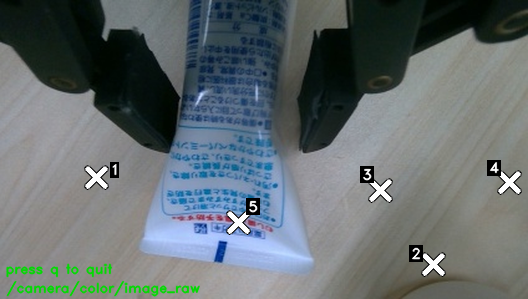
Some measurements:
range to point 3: 0.112 m
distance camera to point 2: 0.111 m
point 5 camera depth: 0.092 m
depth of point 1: 0.118 m
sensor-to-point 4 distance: 0.109 m
